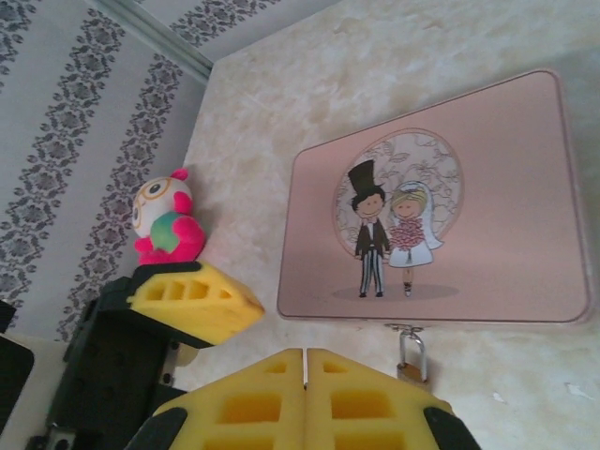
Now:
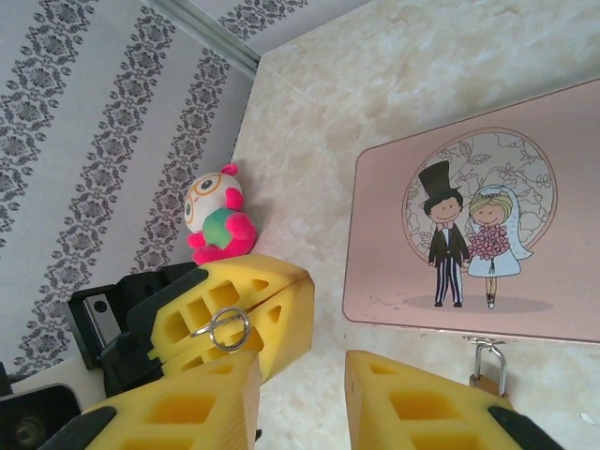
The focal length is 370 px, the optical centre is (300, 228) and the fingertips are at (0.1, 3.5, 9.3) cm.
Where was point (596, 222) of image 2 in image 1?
[494, 212]
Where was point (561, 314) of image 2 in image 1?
[466, 298]
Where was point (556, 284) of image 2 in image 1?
[462, 270]
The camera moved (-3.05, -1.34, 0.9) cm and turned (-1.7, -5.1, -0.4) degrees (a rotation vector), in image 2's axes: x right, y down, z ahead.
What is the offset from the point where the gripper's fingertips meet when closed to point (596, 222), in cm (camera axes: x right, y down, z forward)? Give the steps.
Same point in image 1: (494, 212)
Lens distortion: small
With the camera's turn undone = (494, 212) rotated by (1.7, 5.1, 0.4) degrees = (539, 201)
Shift in x = 539 − 596 = -57 px
Pixels from centre = 539 − 300 = 239 px
Depth = (focal length × move right − pixels from centre × move ahead) ÷ shift = (370 × (-3.05) − 239 × 0.9) ÷ (-57) = (-1128.5 − 215.1) ÷ (-57) = -1343.6 ÷ (-57) = 23.6 cm
Right of the camera ≈ 19.2 cm
Down from the camera ≈ -0.4 cm
From the fingertips = (right, down, depth) − fingertips = (19.2, -0.4, 23.6) − (0.1, 3.5, 9.3) = (19.1, -3.9, 14.3) cm
Between the fingers? no
